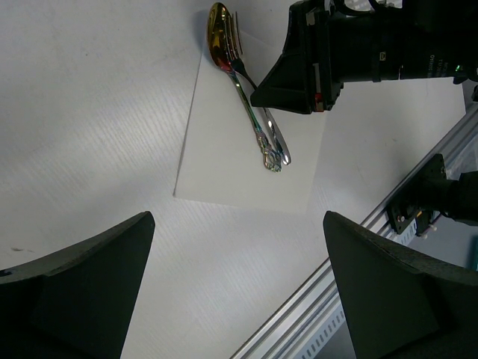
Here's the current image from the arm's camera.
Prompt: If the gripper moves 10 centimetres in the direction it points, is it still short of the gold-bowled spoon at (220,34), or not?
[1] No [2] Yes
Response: 2

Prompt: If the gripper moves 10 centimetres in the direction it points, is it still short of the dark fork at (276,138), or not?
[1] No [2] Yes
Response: 2

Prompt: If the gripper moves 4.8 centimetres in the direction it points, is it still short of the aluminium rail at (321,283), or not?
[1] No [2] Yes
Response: 2

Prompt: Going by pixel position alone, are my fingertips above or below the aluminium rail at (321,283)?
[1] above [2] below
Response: 1

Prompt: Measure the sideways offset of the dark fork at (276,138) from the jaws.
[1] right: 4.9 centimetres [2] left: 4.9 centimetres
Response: 1

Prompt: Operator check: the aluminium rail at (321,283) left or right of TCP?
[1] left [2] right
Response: 2

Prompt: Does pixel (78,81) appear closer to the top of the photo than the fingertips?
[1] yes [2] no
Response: 1

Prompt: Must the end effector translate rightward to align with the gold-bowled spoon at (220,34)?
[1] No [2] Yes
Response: 1

